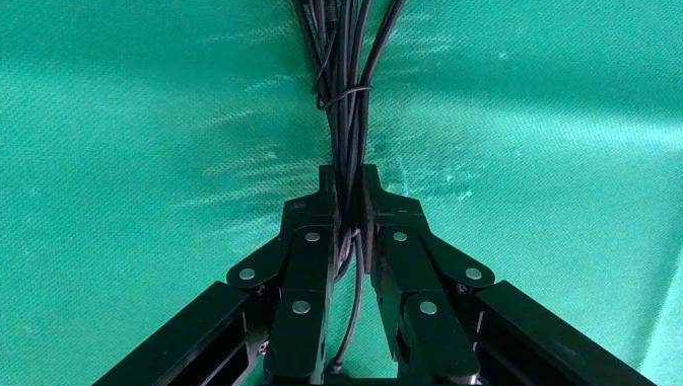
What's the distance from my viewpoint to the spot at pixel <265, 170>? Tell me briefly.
I'd say 16 cm.
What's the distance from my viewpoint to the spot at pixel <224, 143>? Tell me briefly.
I'd say 16 cm.
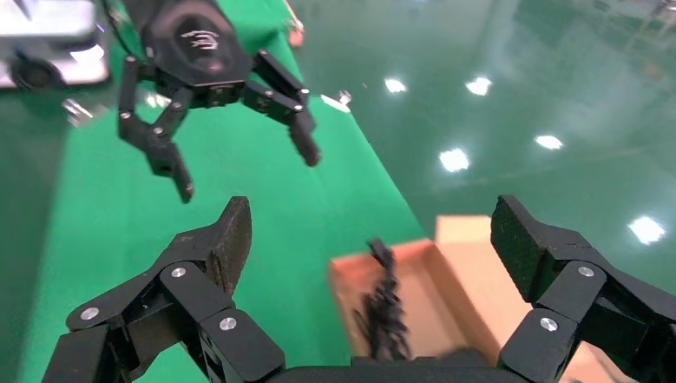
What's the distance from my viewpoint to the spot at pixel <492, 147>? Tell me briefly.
I'd say 168 cm.
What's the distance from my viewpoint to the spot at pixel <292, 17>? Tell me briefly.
I'd say 126 cm.
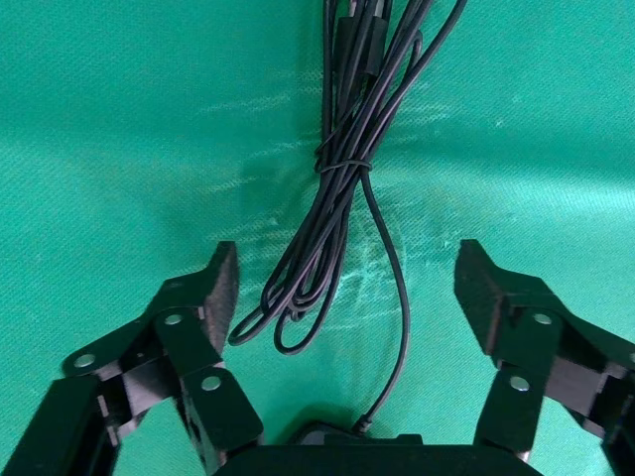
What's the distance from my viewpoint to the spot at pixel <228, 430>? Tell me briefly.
I'd say 8 cm.
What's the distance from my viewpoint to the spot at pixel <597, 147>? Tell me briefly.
I'd say 18 cm.
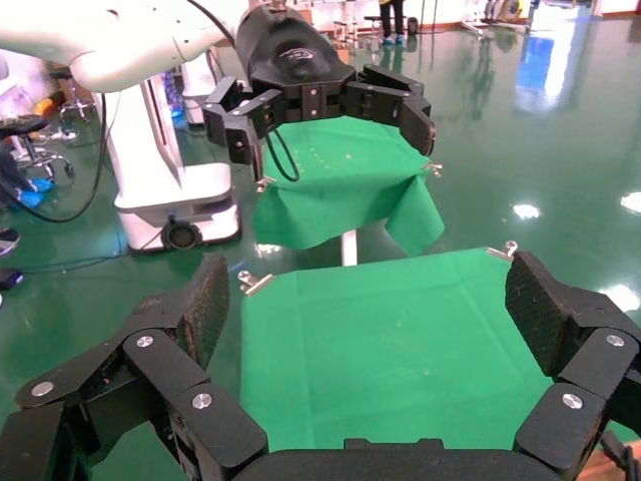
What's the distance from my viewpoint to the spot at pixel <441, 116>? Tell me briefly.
I'd say 285 cm.
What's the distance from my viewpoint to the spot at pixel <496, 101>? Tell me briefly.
I'd say 302 cm.
